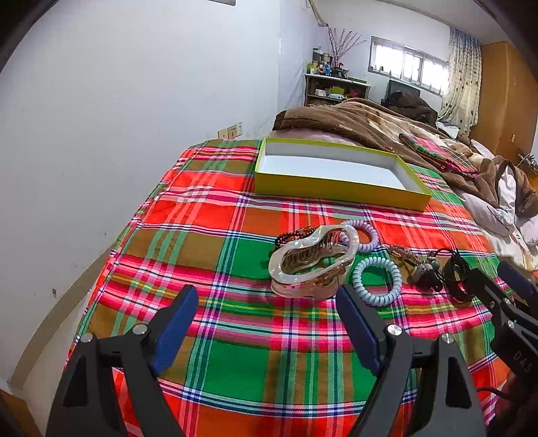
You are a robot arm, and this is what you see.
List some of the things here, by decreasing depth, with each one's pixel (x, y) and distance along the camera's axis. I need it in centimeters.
- brown blanket: [366, 123], 64.2 cm
- yellow shallow box: [284, 167], 34.3 cm
- spiral hair tie: [362, 247], 20.1 cm
- clear hair claw clip: [289, 266], 17.8 cm
- spiral hair tie: [378, 300], 15.7 cm
- red plaid cloth: [252, 360], 12.9 cm

